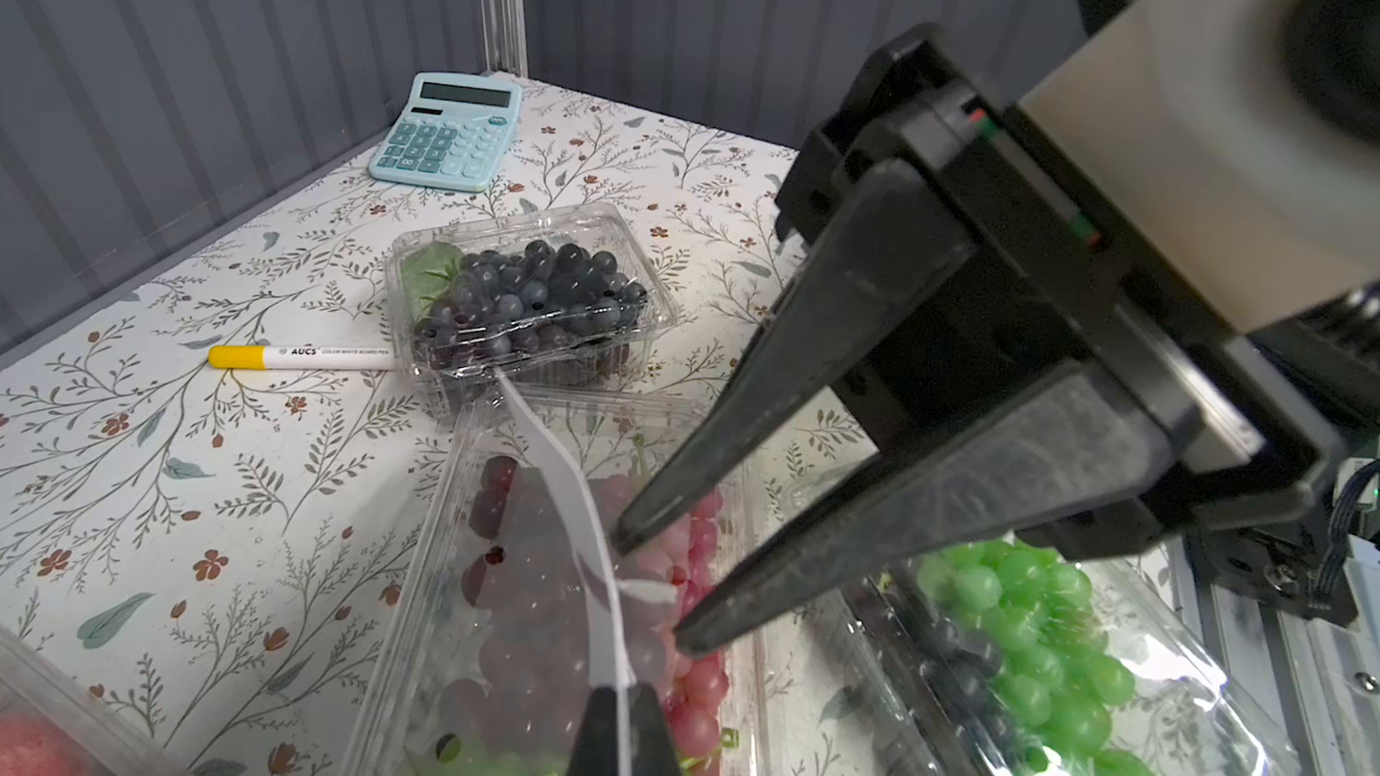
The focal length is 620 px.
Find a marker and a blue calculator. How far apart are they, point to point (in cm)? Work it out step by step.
Marker: pixel (261, 358), depth ≈ 41.8 cm
Blue calculator: pixel (449, 136), depth ≈ 61.8 cm
Difference in the image plane ≈ 22.3 cm
Depth difference = 61.8 - 41.8 = 20.0 cm
Total distance = √(difference in the image plane² + depth difference²) = √(22.3² + 20.0²) = 30.0 cm
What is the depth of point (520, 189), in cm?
59.6
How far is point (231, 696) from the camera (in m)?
0.285
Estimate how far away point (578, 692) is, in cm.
23.5
